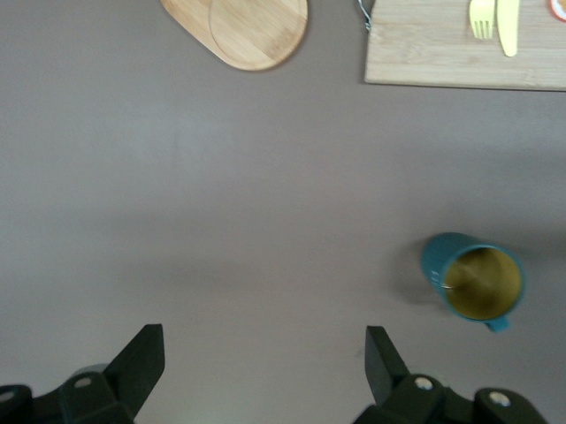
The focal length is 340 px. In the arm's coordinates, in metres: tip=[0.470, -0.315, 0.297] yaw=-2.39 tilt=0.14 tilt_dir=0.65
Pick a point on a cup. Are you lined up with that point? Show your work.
Cup: at (473, 280)
Spot straight below the gripper: (309, 244)
Gap right in the image ≈ 0.205 m
Gap up in the image ≈ -0.043 m
Image right, in the arm's axes = (cos(yaw), sin(yaw)) = (cos(-2.39), sin(-2.39)) = (-0.731, -0.683)
Image up, in the arm's axes = (-sin(yaw), cos(yaw)) = (0.683, -0.731)
Move = gap right × image right + gap up × image up = 0.205 × (-0.731, -0.683) + (-0.043) × (0.683, -0.731) = (-0.179, -0.109) m
New position = tip + move = (0.470, -0.315) + (-0.179, -0.109) = (0.291, -0.424) m
Distance to move = √((-0.179)² + (-0.109)²) = 0.210 m
Lined up (within 0.02 m)? 0.210 ≥ 0.02, so no
